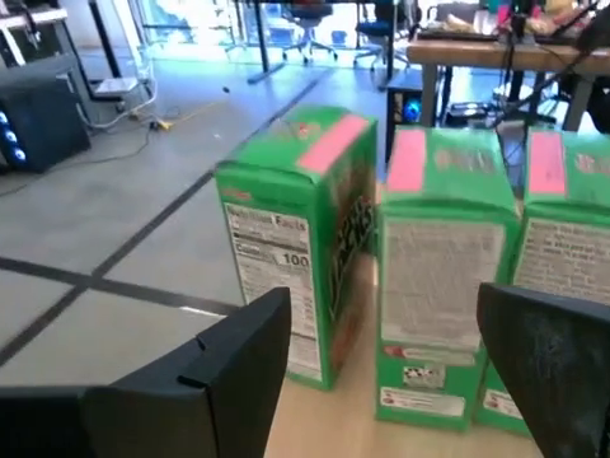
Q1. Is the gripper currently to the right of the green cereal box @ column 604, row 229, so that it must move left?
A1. Nope

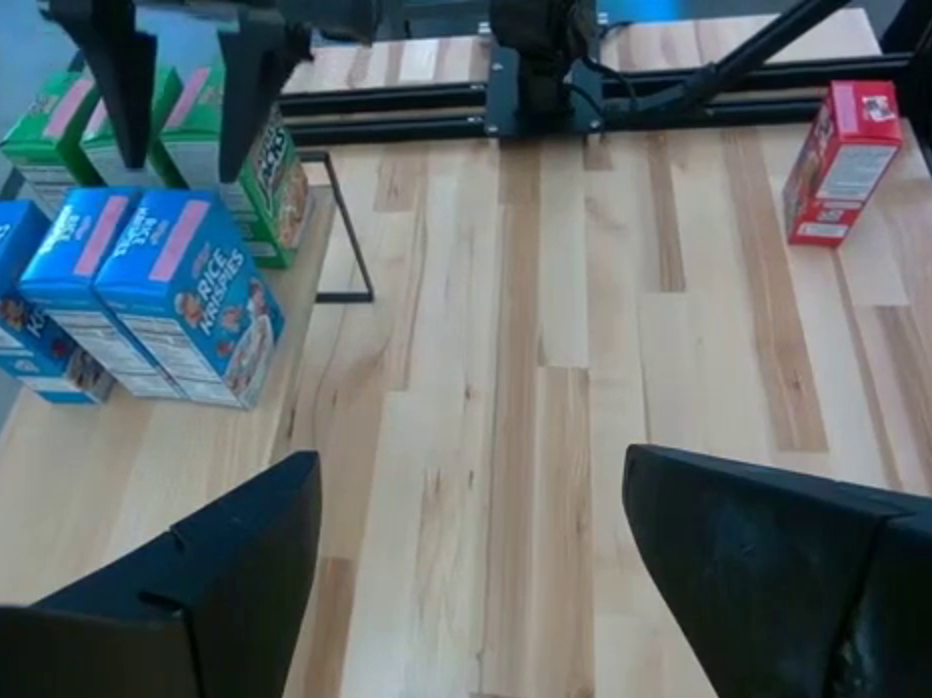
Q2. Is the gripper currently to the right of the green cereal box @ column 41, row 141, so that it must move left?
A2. Yep

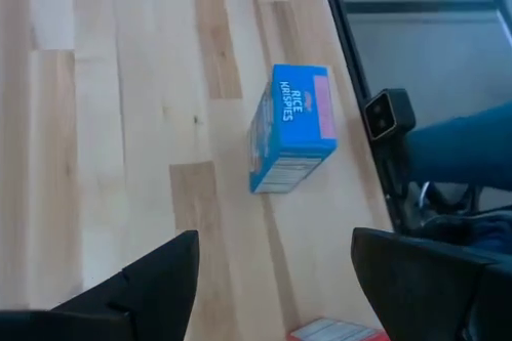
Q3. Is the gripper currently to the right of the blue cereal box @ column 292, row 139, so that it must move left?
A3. Nope

